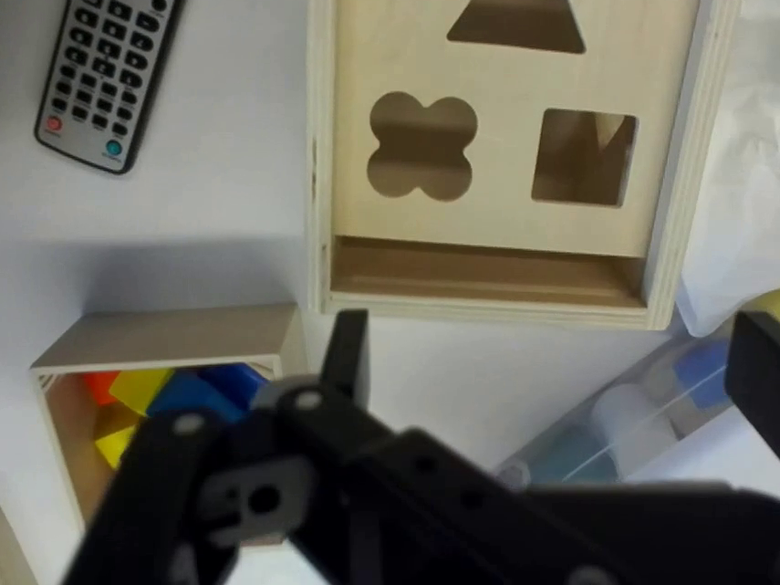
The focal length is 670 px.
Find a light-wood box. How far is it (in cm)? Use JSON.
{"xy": [519, 54], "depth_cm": 23.3}
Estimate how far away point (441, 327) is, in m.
0.416
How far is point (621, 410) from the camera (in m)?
0.409
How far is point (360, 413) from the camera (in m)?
0.113
